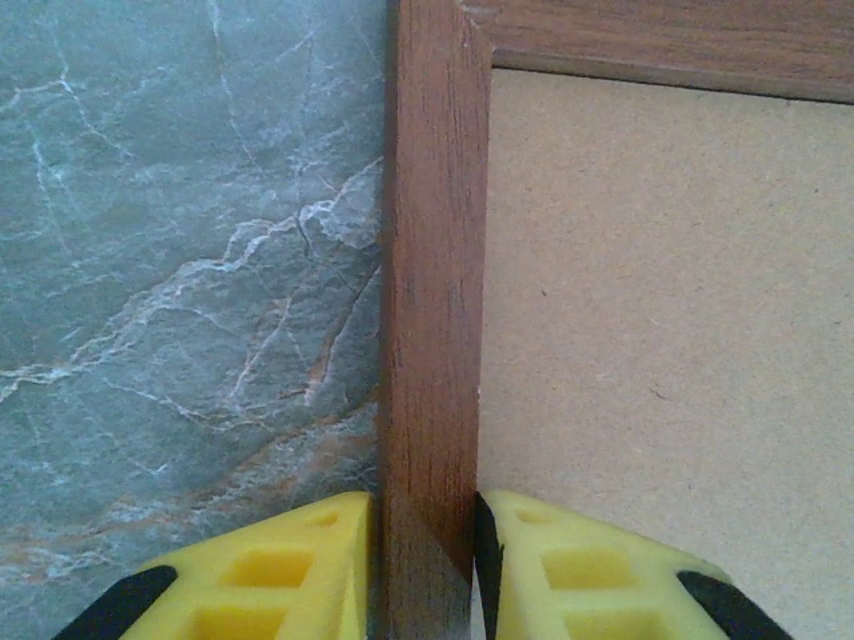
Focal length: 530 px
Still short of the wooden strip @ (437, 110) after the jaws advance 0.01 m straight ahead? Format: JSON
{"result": true}
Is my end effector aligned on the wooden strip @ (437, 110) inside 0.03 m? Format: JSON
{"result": false}
